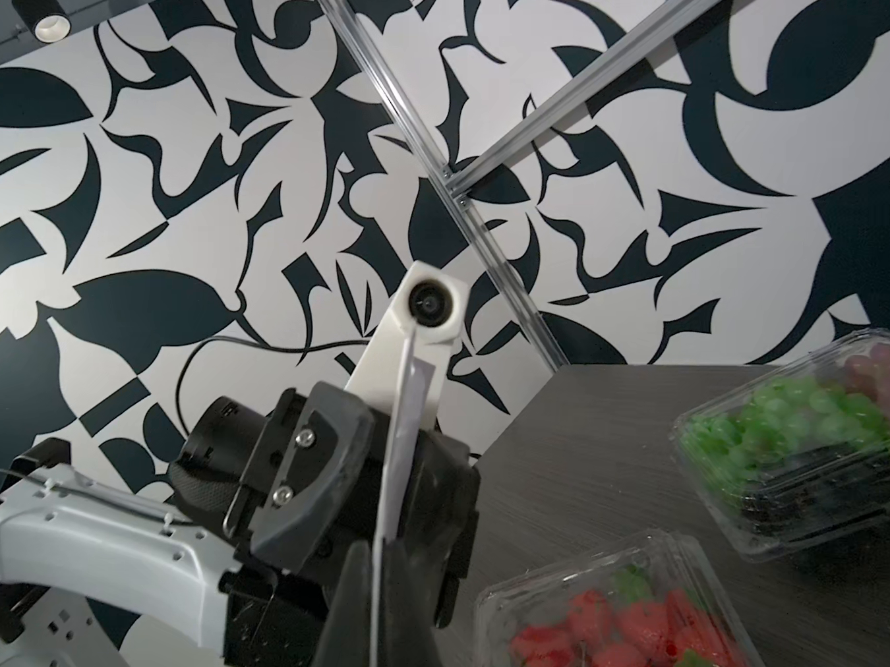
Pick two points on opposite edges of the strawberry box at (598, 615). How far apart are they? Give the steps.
True size ≈ 20.5 cm
Opposite edges: (475, 615), (736, 615)
Apparent size = 736 − 475 = 261 px
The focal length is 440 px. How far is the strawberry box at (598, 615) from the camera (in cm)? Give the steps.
Distance from the camera = focal length × true size / apparent size = 440 × 20.5 / 261 = 34.6 cm
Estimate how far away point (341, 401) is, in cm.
16.6
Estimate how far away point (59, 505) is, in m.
0.29
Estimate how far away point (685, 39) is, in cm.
46.1
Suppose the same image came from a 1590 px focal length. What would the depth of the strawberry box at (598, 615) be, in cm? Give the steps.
Distance from the camera = focal length × true size / apparent size = 1590 × 20.5 / 261 = 124.9 cm
